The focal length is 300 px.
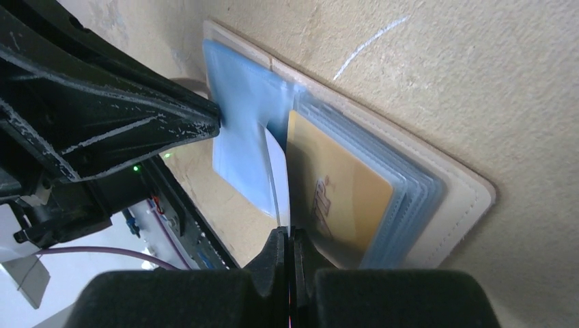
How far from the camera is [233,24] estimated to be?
0.490 feet

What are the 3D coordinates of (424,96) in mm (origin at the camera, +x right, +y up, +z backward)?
(41, 22, -93)

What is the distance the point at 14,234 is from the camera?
1.030ft

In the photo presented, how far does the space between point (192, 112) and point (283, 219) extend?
0.08 meters

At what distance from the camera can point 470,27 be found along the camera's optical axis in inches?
3.01

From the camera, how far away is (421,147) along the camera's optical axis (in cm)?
10.0

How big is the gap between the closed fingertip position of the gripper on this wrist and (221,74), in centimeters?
9.7

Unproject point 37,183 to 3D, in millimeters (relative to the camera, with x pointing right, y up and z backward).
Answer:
(-126, -8, -144)

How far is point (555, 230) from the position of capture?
8.1 cm

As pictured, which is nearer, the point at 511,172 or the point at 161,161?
the point at 511,172

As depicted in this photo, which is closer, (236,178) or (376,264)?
(376,264)

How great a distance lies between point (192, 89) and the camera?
21.5cm

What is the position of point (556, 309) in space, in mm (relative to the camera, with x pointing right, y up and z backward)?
(80, -43, -89)

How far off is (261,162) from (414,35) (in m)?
0.11

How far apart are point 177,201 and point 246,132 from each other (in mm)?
263

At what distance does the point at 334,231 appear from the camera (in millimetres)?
132

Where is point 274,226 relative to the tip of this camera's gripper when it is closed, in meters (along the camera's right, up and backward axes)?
(-0.012, -0.006, -0.067)

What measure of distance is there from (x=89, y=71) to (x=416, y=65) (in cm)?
13.7

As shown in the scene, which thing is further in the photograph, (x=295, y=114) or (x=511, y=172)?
(x=295, y=114)

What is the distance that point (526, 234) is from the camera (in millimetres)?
87

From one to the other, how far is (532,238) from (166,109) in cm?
16.4

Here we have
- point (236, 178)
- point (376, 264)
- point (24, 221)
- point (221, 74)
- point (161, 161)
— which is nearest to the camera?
point (376, 264)

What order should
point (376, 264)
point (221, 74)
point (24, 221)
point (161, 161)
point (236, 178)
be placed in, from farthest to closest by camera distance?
1. point (161, 161)
2. point (24, 221)
3. point (236, 178)
4. point (221, 74)
5. point (376, 264)

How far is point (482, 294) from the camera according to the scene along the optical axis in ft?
0.11

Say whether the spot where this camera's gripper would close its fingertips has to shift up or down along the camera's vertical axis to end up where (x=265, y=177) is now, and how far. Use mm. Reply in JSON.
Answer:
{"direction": "up", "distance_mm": 30}

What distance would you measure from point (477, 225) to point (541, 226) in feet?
0.06

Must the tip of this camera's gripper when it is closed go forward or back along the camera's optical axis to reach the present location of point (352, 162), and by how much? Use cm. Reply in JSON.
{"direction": "back", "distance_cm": 3.9}
